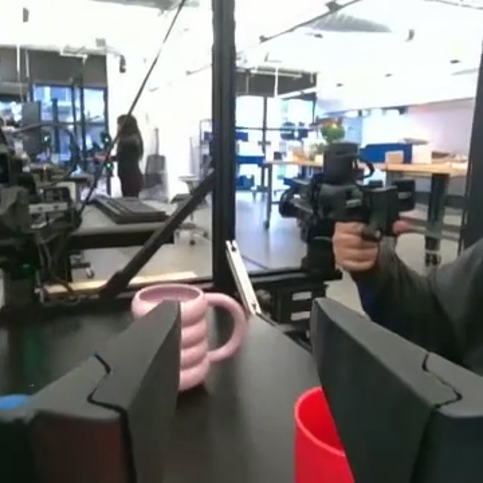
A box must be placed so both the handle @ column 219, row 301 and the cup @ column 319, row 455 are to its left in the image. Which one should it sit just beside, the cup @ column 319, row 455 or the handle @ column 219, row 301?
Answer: the cup
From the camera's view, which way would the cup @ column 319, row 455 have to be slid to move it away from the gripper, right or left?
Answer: right
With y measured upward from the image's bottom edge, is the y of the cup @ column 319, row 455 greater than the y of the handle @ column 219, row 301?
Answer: no
